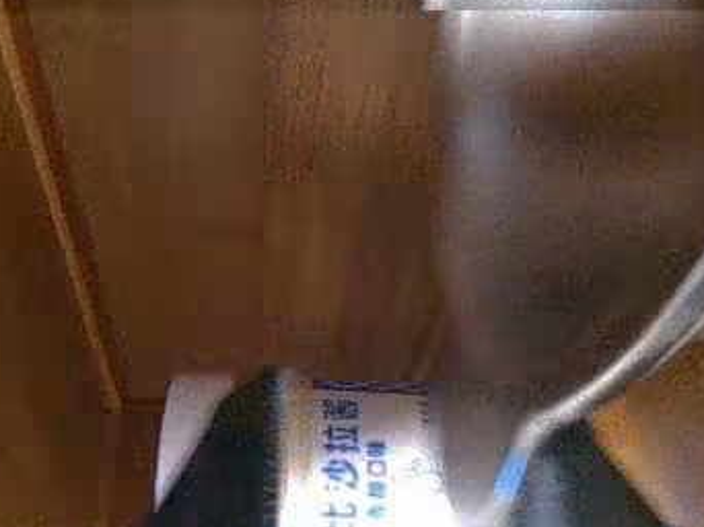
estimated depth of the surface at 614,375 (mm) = 78
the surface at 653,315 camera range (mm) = 74
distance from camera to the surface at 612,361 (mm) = 77
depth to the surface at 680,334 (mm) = 75
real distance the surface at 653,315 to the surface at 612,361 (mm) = 6
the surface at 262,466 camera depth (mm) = 86
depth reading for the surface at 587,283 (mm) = 87
